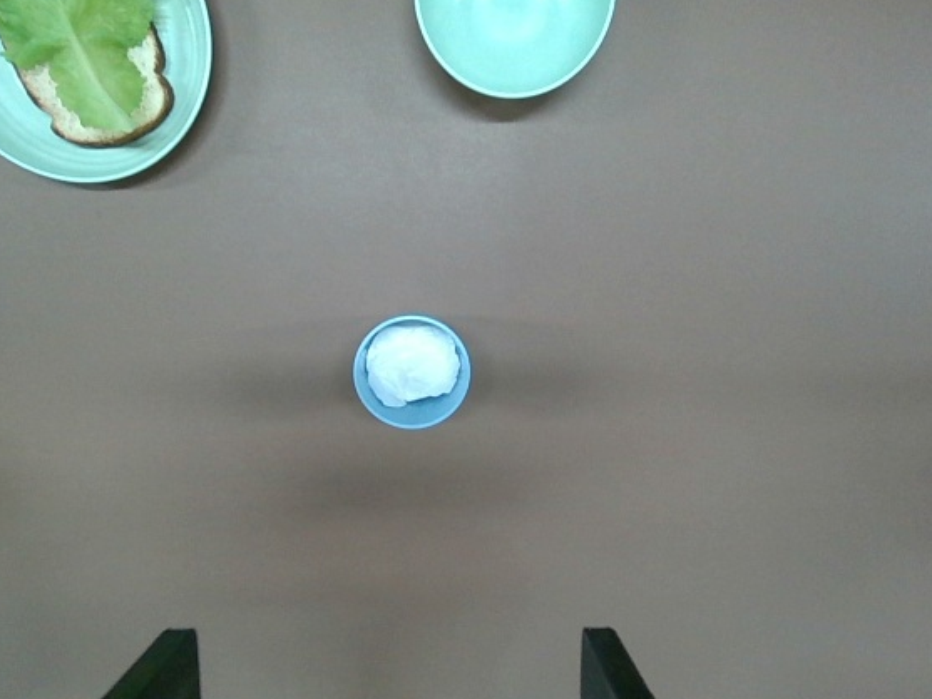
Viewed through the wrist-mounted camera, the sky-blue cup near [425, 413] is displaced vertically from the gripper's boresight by 1.9 cm up.
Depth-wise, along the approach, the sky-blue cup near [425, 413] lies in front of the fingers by 34.0 cm.
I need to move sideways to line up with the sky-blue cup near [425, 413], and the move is 0.4 cm right.
